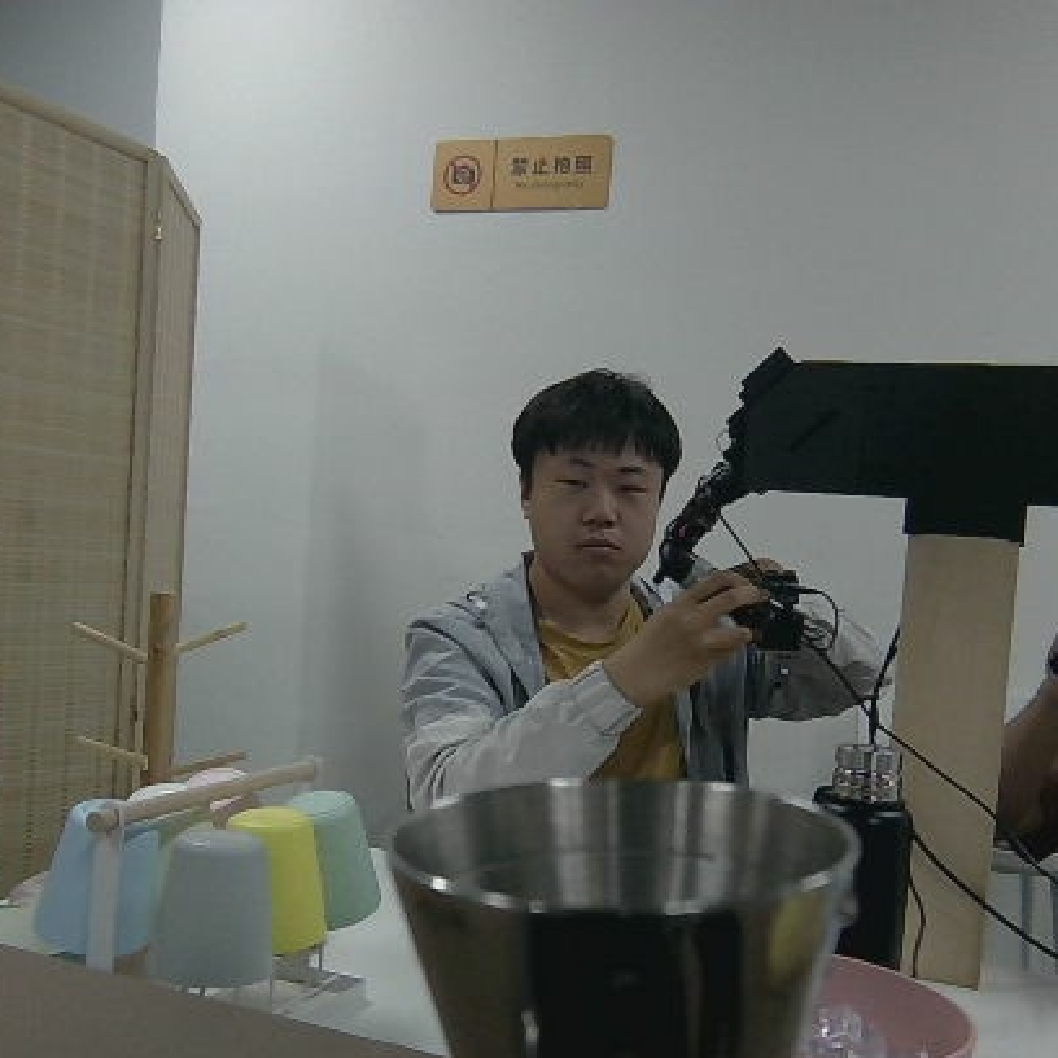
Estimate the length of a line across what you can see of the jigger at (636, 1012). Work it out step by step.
Actual size ≈ 4.7 cm
Edges: (439, 1012), (807, 1012)
Apparent size = 807 - 439 = 368 px
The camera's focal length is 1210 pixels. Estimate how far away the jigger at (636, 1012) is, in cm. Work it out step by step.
Depth = focal length × actual size / apparent size = 1210 × 4.7 / 368 = 15.5 cm
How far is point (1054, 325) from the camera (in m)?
2.235
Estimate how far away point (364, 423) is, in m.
2.697
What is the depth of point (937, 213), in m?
2.297
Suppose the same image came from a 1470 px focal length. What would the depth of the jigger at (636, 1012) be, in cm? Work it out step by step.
Depth = focal length × actual size / apparent size = 1470 × 4.7 / 368 = 18.8 cm
